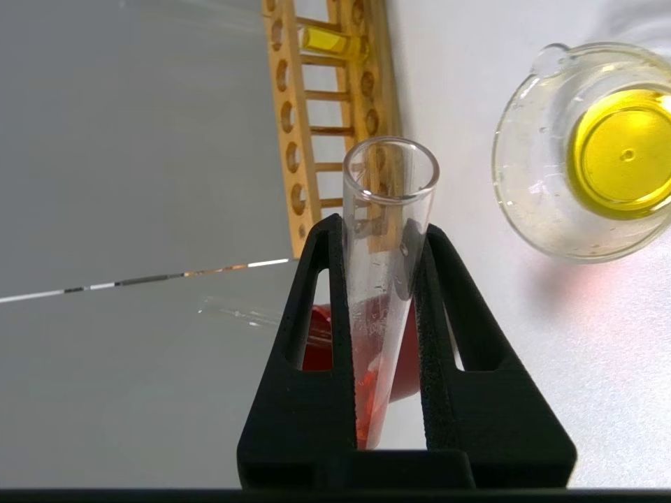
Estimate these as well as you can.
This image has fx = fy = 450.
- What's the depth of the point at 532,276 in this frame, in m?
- 0.26 m
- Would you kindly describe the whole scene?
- A black gripper is holding a transparent test tube above a white surface. A wooden test tube rack with a yellow item in it stands near the top, and a clear beaker with yellow liquid is on the right. Behind the gripper is a red container with a clear glass or plastic rod-like piece sticking out, and the background on the left is plain grey.
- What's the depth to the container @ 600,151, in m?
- 0.21 m
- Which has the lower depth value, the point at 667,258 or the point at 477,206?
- the point at 667,258
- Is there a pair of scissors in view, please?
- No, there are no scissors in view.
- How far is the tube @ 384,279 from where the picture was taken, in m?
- 0.12 m
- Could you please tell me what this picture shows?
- A black gripper holds a clear test tube with some red liquid at the bottom, near a wooden rack and a glass beaker.
